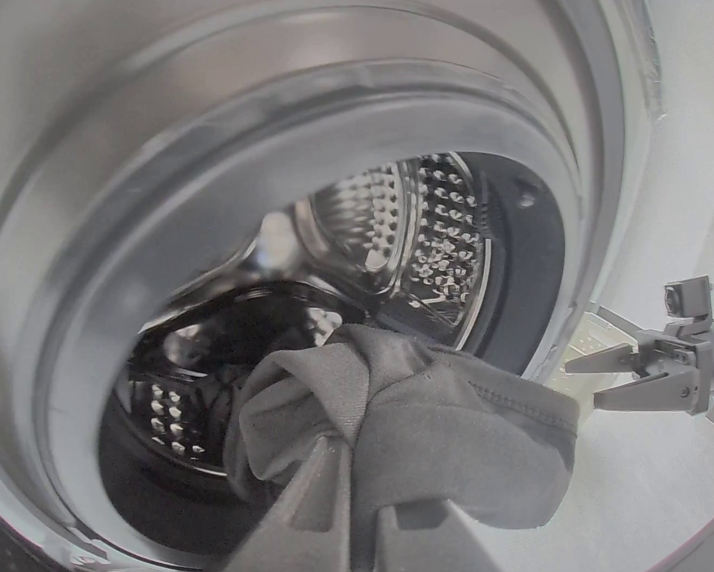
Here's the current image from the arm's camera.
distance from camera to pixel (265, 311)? 386 mm
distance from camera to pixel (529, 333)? 214 mm
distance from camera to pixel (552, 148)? 99 mm
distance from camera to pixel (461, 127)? 70 mm
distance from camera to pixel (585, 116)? 109 mm
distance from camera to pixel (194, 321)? 349 mm
